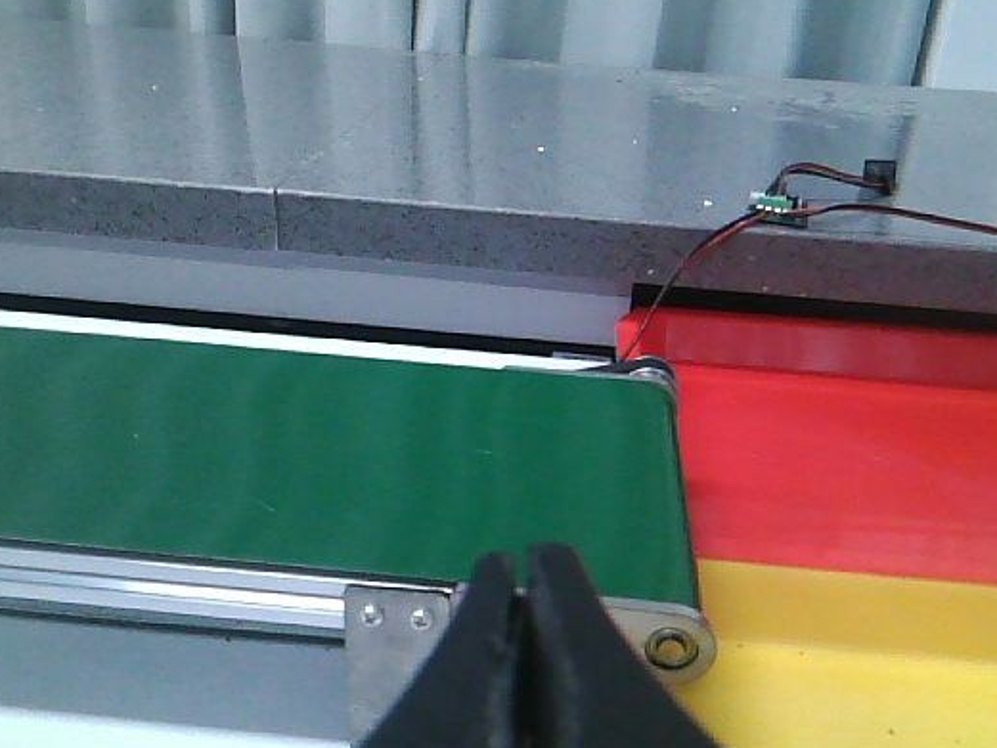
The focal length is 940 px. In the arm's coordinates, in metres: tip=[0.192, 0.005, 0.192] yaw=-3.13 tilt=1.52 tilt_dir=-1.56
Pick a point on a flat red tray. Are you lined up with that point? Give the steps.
Flat red tray: pixel (906, 448)
Going straight down, the gripper lands: below the image
Offset right in the image ≈ 0.210 m
Offset up in the image ≈ 0.363 m
Image right, in the arm's axes = (cos(yaw), sin(yaw)) = (cos(-3.13), sin(-3.13)) = (-1.000, -0.012)
Image up, in the arm's axes = (-sin(yaw), cos(yaw)) = (0.012, -1.000)
Move = offset right · image right + offset up · image up = 0.210 · (-1.000, -0.012) + 0.363 · (0.012, -1.000) = (-0.206, -0.366) m
Target = tip + move = (0.192, 0.005) + (-0.206, -0.366) = (-0.014, -0.361) m
Length of the move = √((-0.206)² + (-0.366)²) = 0.420 m
Lined up (within 0.02 m)? 0.420 ≥ 0.02, so no
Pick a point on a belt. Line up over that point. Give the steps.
Belt: pixel (295, 456)
Going straight down, the gripper lands: below the image
Offset right in the image ≈ -0.085 m
Offset up in the image ≈ 0.215 m
Image right, in the arm's axes = (cos(yaw), sin(yaw)) = (cos(-3.13), sin(-3.13)) = (-1.000, -0.012)
Image up, in the arm's axes = (-sin(yaw), cos(yaw)) = (0.012, -1.000)
Move = offset right · image right + offset up · image up = -0.085 · (-1.000, -0.012) + 0.215 · (0.012, -1.000) = (0.088, -0.214) m
Target = tip + move = (0.192, 0.005) + (0.088, -0.214) = (0.280, -0.209) m
Length of the move = √(0.088² + (-0.214)²) = 0.231 m
Lined up before the move (within 0.02 m)? 0.231 ≥ 0.02, so no
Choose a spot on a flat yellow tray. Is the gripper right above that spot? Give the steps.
Flat yellow tray: pixel (906, 697)
Going straight down, the gripper lands: below the image
Offset right in the image ≈ 0.144 m
Offset up in the image ≈ 0.180 m
Image right, in the arm's axes = (cos(yaw), sin(yaw)) = (cos(-3.13), sin(-3.13)) = (-1.000, -0.012)
Image up, in the arm's axes = (-sin(yaw), cos(yaw)) = (0.012, -1.000)
Move = offset right · image right + offset up · image up = 0.144 · (-1.000, -0.012) + 0.180 · (0.012, -1.000) = (-0.142, -0.182) m
Target = tip + move = (0.192, 0.005) + (-0.142, -0.182) = (0.050, -0.177) m
Length of the move = √((-0.142)² + (-0.182)²) = 0.231 m
Lined up (within 0.02 m)? 0.231 ≥ 0.02, so no
